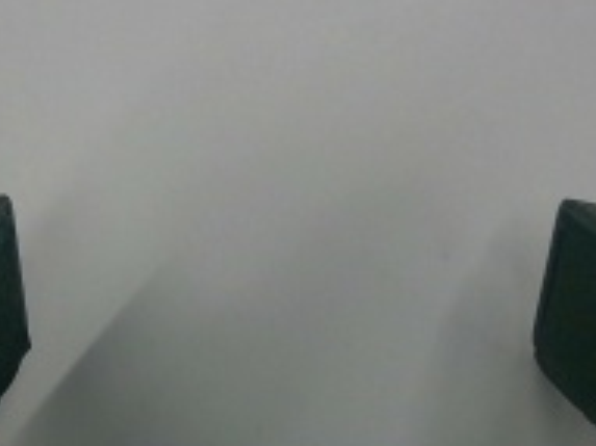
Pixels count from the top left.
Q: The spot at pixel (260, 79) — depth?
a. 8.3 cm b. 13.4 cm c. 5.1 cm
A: b
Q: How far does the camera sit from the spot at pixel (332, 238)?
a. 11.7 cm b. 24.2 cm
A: a
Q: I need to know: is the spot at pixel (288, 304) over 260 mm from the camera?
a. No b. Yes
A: a
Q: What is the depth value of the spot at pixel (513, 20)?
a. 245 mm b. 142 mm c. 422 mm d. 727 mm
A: b
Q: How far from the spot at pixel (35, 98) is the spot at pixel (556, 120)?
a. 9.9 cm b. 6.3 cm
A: a
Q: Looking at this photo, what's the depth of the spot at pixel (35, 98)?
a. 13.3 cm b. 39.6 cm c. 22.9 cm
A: a
